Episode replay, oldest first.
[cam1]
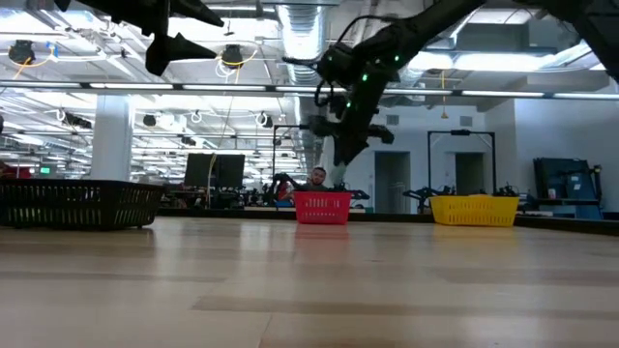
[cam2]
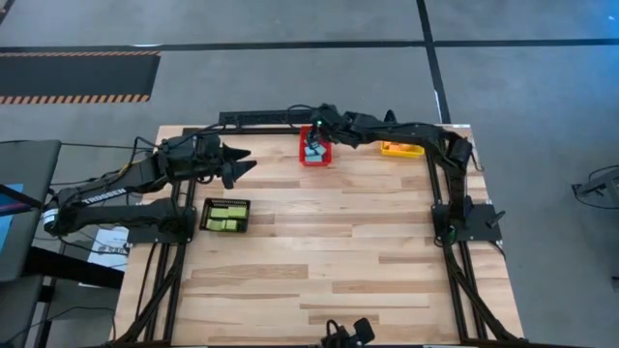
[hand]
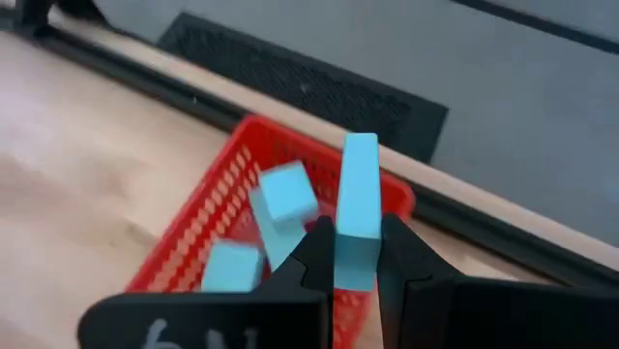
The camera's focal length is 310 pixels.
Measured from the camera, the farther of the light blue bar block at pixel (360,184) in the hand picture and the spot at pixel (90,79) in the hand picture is the spot at pixel (90,79) in the hand picture.
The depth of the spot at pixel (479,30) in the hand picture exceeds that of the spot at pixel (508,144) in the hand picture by 0.2m.
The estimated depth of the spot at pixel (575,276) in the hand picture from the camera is 0.2m.
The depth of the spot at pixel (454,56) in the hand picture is 1.3m.
